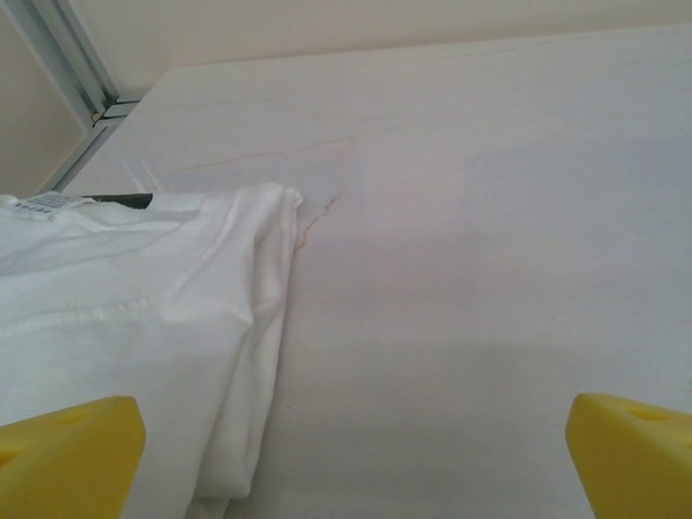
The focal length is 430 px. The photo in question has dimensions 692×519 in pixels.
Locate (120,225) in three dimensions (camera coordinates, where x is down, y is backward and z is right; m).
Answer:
(-0.015, -0.195, -0.104)

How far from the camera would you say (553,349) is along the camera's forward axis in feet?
0.573

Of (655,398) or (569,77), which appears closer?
(655,398)

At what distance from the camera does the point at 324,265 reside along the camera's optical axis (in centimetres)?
22.3

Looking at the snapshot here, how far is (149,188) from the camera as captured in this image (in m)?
0.292

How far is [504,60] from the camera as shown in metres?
0.354

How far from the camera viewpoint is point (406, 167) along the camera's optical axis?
27.2 cm

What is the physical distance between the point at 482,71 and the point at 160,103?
0.923 feet

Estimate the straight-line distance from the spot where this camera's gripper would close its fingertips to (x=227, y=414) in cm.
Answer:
7.4

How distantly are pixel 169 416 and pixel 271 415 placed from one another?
0.046m

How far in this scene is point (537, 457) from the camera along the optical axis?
14.8 centimetres

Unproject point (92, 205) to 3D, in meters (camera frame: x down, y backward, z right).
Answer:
(-0.025, -0.201, -0.121)

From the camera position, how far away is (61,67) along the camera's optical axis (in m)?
0.407

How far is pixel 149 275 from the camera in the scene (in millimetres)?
175

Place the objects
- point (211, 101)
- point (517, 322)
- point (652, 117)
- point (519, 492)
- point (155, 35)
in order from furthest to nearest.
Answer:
point (155, 35) > point (211, 101) > point (652, 117) > point (517, 322) > point (519, 492)

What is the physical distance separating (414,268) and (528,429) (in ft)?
0.291

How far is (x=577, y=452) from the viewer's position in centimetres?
9.1

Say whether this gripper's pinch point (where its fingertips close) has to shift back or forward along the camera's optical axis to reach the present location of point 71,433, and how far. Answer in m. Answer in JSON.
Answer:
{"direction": "back", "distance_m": 0.019}

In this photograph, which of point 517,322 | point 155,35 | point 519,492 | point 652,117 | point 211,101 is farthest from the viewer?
point 155,35

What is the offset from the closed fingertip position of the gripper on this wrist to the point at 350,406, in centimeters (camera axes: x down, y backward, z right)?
(2.4, -7.6, 0.0)

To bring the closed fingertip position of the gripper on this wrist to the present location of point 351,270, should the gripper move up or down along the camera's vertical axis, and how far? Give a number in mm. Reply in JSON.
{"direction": "up", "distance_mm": 29}

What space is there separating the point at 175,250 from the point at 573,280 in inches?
7.15

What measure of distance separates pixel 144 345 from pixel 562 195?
0.222 meters

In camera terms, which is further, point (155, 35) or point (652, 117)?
point (155, 35)

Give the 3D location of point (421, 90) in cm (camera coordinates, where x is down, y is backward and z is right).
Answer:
(-13.4, -33.7, 5.9)

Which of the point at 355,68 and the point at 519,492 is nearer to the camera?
the point at 519,492

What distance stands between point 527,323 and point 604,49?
0.947 feet
